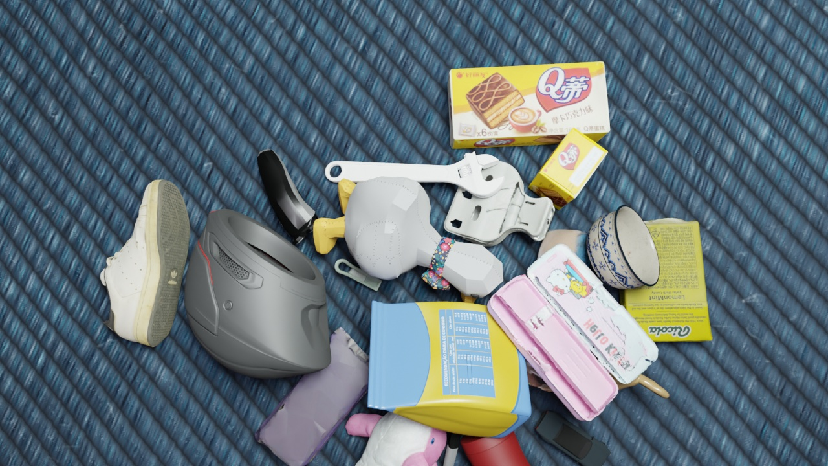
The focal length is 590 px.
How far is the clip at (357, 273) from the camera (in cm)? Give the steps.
Opposite edges: (334, 262), (380, 285)
Actual size ~ 7.7 cm
Size in the image = sqrt((380 - 334)**2 + (285 - 262)**2) = 51 px
Depth = focal length * actual size / size in the image = 590 * 7.7 / 51 = 89.1 cm
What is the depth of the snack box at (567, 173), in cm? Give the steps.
Opposite edges: (586, 135), (540, 196)
Actual size ~ 11.1 cm
Size in the image = sqrt((586 - 540)**2 + (196 - 135)**2) = 76 px
Depth = focal length * actual size / size in the image = 590 * 11.1 / 76 = 86.2 cm
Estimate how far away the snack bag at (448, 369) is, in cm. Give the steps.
Opposite edges: (368, 372), (526, 372)
Actual size ~ 21.0 cm
Size in the image = 526 - 368 = 158 px
Depth = focal length * actual size / size in the image = 590 * 21.0 / 158 = 78.4 cm
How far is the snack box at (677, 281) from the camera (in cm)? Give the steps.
Opposite edges: (666, 218), (666, 341)
Actual size ~ 18.1 cm
Size in the image = 341 - 218 = 123 px
Depth = focal length * actual size / size in the image = 590 * 18.1 / 123 = 86.8 cm
